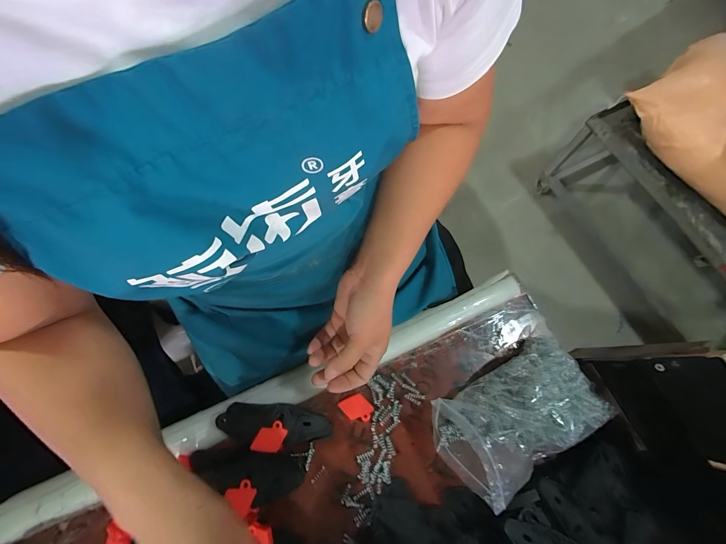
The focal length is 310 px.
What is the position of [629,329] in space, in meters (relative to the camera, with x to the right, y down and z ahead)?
(0.966, 0.209, 1.135)

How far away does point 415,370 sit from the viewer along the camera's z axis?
0.416 m

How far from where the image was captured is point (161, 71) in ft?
0.433

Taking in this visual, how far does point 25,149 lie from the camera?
4.96 inches

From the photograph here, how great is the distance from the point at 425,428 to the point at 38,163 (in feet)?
1.388

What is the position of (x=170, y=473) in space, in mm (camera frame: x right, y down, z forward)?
(-155, 162, 252)

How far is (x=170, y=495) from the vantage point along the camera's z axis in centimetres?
24.3

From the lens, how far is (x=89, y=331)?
28.6 cm

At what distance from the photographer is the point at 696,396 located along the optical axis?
319 mm

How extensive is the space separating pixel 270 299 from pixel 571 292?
3.994 feet

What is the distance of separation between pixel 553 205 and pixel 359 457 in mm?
1400

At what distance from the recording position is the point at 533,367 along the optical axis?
377mm

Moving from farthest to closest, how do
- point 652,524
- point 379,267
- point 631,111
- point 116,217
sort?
point 631,111
point 652,524
point 379,267
point 116,217

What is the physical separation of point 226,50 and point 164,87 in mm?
33

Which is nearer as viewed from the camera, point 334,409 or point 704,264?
point 334,409

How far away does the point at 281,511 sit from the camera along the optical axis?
366 mm

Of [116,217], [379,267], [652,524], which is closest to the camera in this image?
[116,217]

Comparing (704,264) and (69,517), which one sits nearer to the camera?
(69,517)

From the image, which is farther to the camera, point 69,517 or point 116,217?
point 69,517

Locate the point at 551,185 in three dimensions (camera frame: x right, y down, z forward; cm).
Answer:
(78.8, -36.1, 131.0)

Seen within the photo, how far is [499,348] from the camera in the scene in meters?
0.431

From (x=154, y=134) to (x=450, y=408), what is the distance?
0.373 m

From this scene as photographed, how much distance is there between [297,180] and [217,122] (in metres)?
0.060
